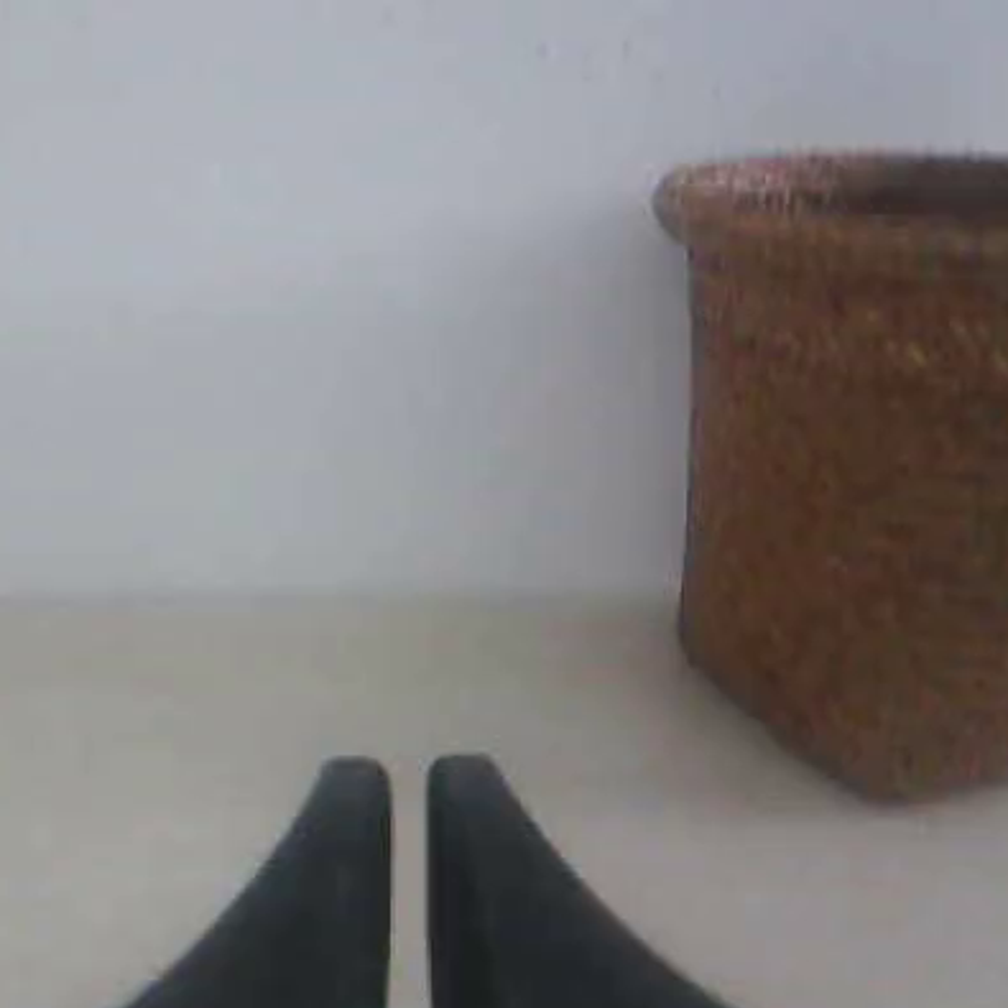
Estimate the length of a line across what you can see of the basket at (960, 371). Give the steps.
Real size ~ 30.0 cm
Opposite edges: (945, 159), (945, 792)
Size in the image = 792 - 159 = 633 px
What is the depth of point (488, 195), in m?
0.61
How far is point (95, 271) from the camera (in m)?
0.62
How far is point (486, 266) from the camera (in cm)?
62.7
